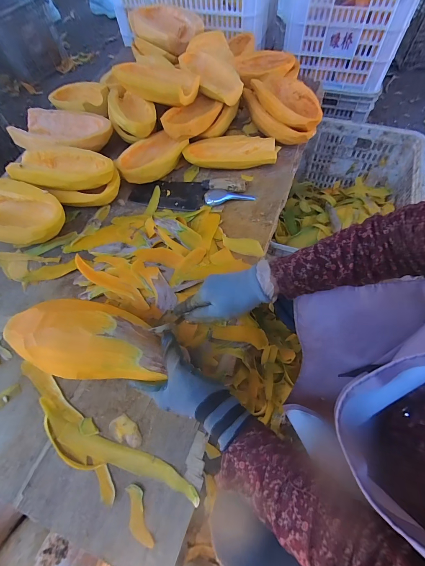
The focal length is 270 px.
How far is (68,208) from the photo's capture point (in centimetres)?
61.8

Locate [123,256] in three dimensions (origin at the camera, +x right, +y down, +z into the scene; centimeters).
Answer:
(-17.3, -5.2, 54.0)

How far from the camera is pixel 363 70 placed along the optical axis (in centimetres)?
88.0

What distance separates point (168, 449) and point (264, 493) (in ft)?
0.579

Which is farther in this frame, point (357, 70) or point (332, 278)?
point (357, 70)

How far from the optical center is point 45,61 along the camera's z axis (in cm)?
160.9

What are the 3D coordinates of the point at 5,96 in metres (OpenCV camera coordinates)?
(-1.144, -1.034, 1.548)

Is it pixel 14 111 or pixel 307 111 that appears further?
pixel 14 111

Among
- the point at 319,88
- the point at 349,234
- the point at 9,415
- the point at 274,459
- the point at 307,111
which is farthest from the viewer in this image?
the point at 319,88

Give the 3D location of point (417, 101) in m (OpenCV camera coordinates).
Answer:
(0.943, -0.832, 1.260)

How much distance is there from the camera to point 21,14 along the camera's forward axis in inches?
56.47

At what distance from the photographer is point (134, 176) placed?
1.994 feet

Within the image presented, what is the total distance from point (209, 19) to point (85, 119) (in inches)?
21.41

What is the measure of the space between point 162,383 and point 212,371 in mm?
101

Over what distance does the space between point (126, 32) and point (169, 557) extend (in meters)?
1.397

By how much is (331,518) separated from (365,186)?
93.1 centimetres

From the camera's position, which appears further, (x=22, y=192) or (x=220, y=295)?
(x=22, y=192)

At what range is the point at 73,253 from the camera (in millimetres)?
575

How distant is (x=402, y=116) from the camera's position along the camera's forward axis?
1.243 m

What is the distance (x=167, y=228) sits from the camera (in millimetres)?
551

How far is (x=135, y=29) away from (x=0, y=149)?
26.48 inches

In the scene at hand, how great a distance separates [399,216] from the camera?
32.9 cm

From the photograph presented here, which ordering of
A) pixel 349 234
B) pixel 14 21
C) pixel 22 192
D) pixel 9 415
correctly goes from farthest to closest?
1. pixel 14 21
2. pixel 22 192
3. pixel 9 415
4. pixel 349 234
